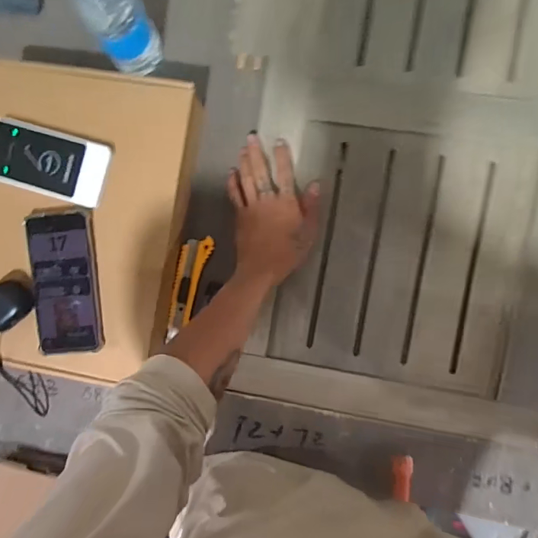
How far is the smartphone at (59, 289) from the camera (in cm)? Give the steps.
Edges: (57, 208), (73, 353)
Real span across the line of sight ~ 16.8 cm
Span in pixels = sqrt((73 - 57)**2 + (353 - 208)**2) = 146 px
Focal length ~ 430 px
Distance = focal length * real span / span in pixels = 430 * 16.8 / 146 = 49.5 cm
